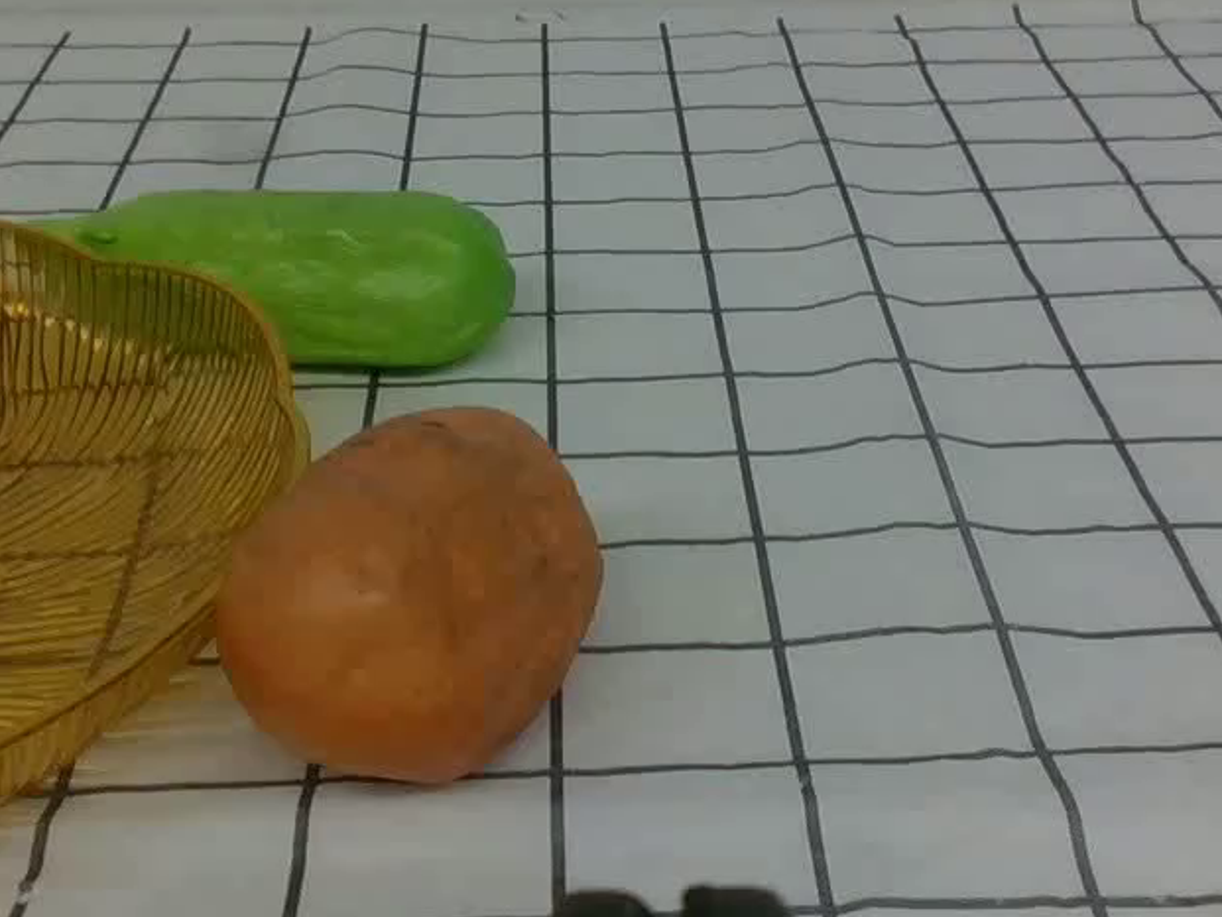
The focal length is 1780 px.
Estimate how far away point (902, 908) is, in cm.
31.7
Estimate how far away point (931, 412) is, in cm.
46.2
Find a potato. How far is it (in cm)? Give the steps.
Location: (416, 569)
Opposite edges: (299, 481), (534, 716)
Apparent size = sqrt((534 - 299)**2 + (716 - 481)**2) = 332 px
Physical size ~ 6.1 cm
Distance = focal length * physical size / apparent size = 1780 * 6.1 / 332 = 32.7 cm
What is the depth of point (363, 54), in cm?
69.9
